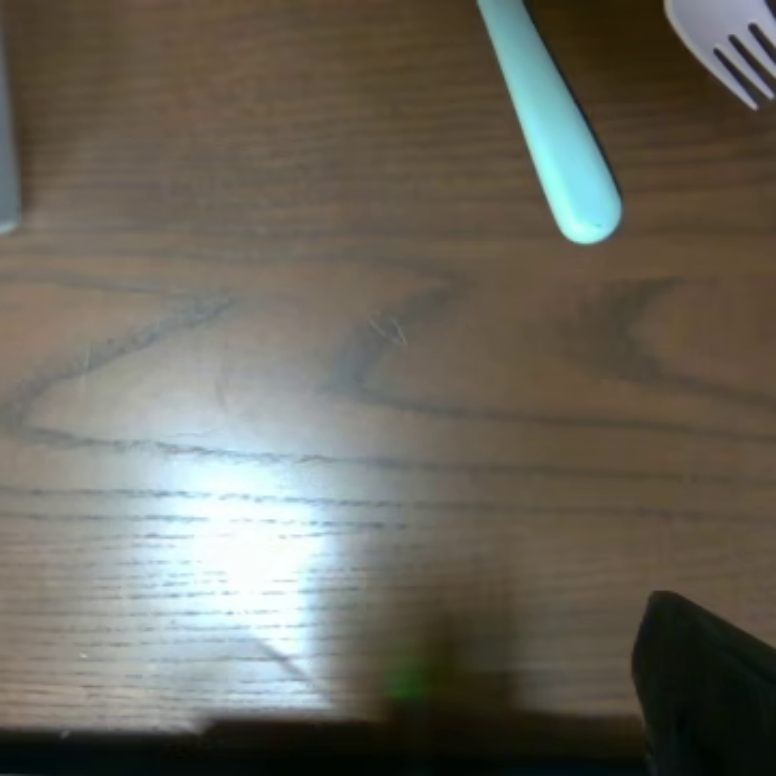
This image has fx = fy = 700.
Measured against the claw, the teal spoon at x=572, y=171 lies right.
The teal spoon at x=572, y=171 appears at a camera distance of 23.6 cm.
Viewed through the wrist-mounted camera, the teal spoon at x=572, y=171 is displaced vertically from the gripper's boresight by 3.9 cm up.
